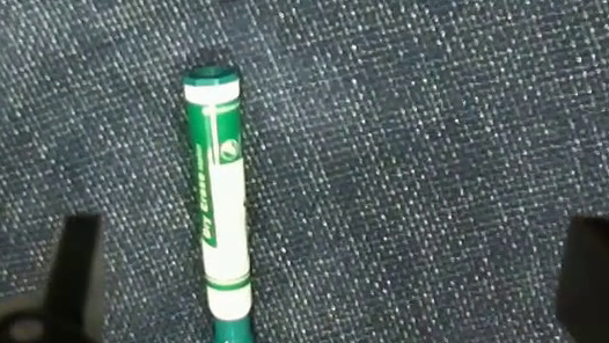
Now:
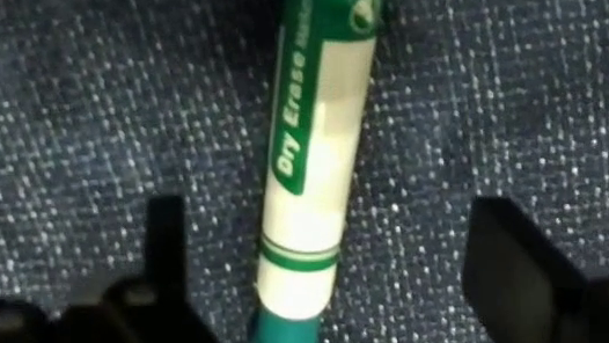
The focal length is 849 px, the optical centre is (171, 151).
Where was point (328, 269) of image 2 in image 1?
[245, 287]
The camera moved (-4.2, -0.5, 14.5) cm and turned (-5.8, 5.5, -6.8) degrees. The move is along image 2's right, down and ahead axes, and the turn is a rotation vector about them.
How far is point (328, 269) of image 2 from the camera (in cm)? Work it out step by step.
Same point in image 1: (245, 287)
Lens distortion: small
Corrected for the turn = (245, 287) rotated by (5.8, -5.5, 6.8) degrees = (152, 203)
Shift in x = 152 - 328 = -176 px
Pixels from centre = 152 - 171 = -19 px
Depth = (focal length · move right - pixels from centre · move ahead) / shift = (849 · (-4.2) - (-19) · 14.5) / (-176) = (-3565.8 - (-275.5)) / (-176) = -3290.3 / (-176) = 18.7 cm
